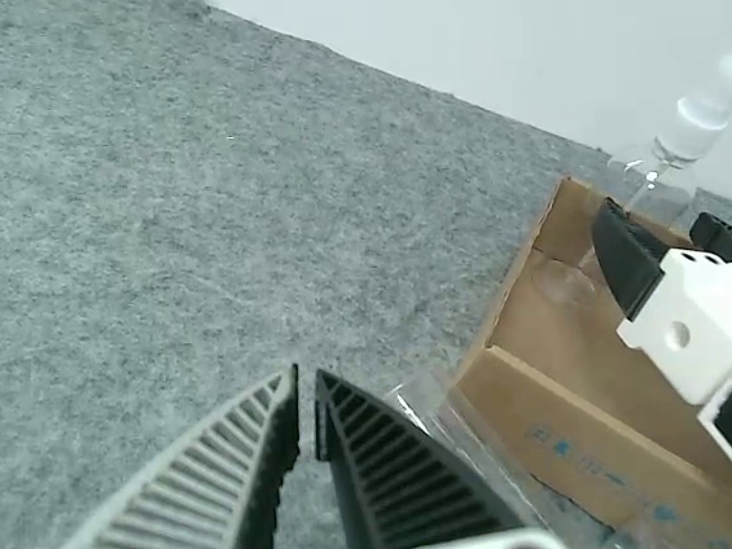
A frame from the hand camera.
Question: am i right that pixel x=47, y=218 is further from camera than pixel x=271, y=69
Answer yes or no.
Answer: no

Question: Range to pixel x=233, y=183 in mm?
Answer: 370 millimetres

Question: In this picture, how far from the camera is pixel x=18, y=519 in mm?
Answer: 207 millimetres

